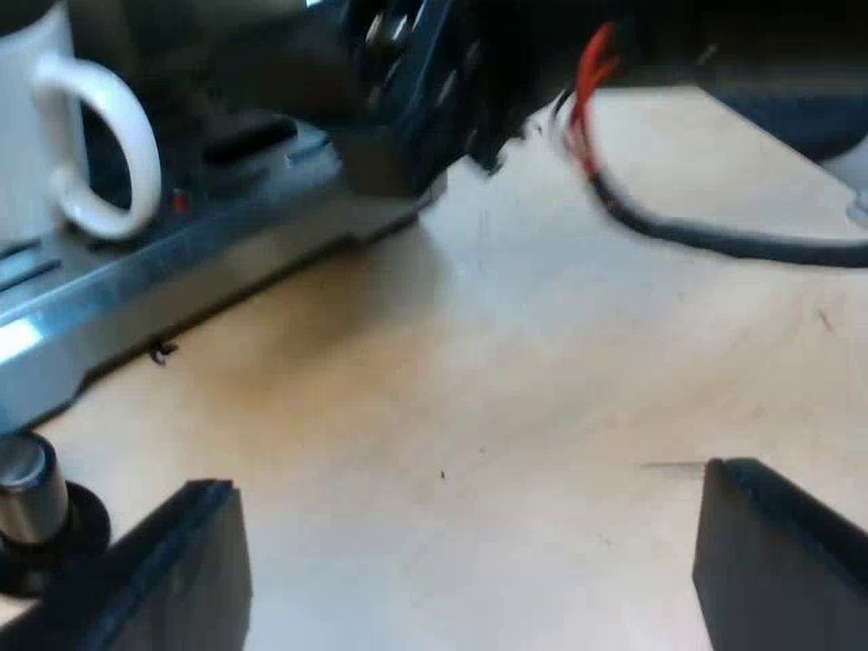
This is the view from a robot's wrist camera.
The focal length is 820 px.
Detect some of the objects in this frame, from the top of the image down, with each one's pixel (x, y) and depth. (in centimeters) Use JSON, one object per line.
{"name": "white mug", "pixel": [42, 163], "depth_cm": 32.0}
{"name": "silver espresso machine", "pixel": [252, 195], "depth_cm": 39.1}
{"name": "metal coffee tamper", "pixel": [50, 525], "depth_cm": 29.4}

